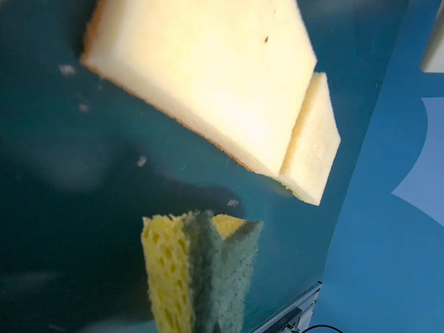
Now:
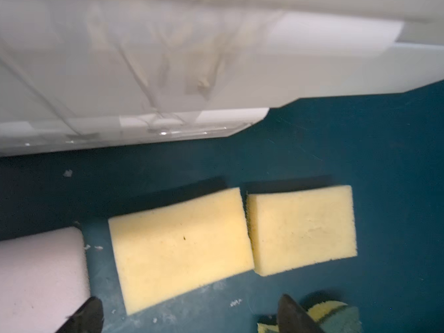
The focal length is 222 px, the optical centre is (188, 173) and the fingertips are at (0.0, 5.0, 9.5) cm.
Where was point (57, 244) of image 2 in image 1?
out of view
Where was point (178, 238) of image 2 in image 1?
[261, 31]
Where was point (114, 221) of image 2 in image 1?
out of view
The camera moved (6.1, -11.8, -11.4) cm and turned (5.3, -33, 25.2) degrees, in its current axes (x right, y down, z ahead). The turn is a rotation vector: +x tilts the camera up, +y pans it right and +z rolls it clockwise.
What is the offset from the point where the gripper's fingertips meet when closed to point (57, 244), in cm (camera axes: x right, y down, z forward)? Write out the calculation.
Same point in image 1: out of view, so can't triangulate
Depth by eye ≈ 15.5 cm
Right of the camera ≈ -9.1 cm
Down from the camera ≈ 4.6 cm
Offset = (right, down, depth) - fingertips = (-9.1, 4.6, 15.5) - (0.0, 5.0, 9.5) = (-9.1, -0.4, 6.0) cm
Between the fingers? no
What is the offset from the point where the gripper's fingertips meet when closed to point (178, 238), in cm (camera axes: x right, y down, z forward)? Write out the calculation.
Same point in image 1: (261, 31)
Lens distortion: small
Corrected for the turn = (261, 31) rotated by (-5.3, 33, -25.2) degrees = (341, -36)
Parallax in y = -36 - 238 = -274 px
Pixels from centre = -36 - 173 = -209 px
Depth = (focal length · move down - pixels from centre · move ahead) / parallax = (222 · (-11.8) - (-209) · (-11.4)) / (-274) = (-2619.6 - 2382.6) / (-274) = -5002.2 / (-274) = 18.3 cm
Right of the camera ≈ -0.8 cm
Down from the camera ≈ 5.0 cm
Offset = (right, down, depth) - fingertips = (-0.8, 5.0, 18.3) - (0.0, 5.0, 9.5) = (-0.8, 0.0, 8.8) cm
Between the fingers? no
